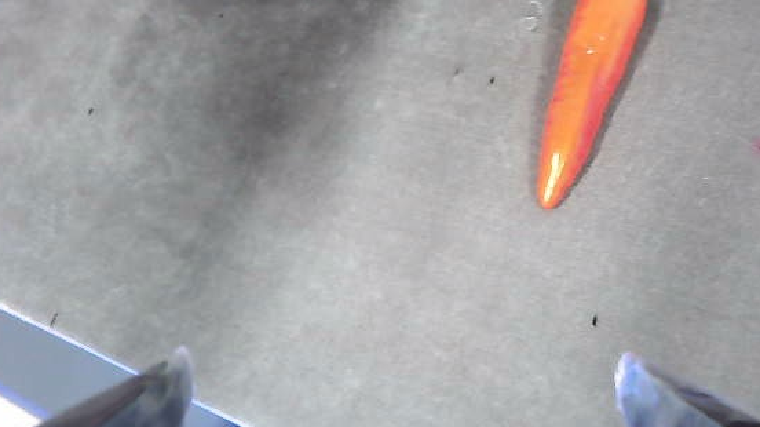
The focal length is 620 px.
The lateral and vertical move bringing the gripper in line with the carrot at (585, 80) is 9.8 cm to the right and 3.6 cm up.
Counting only the direction the gripper points, the carrot at (585, 80) is ahead of the jaw tips by 24.0 cm.
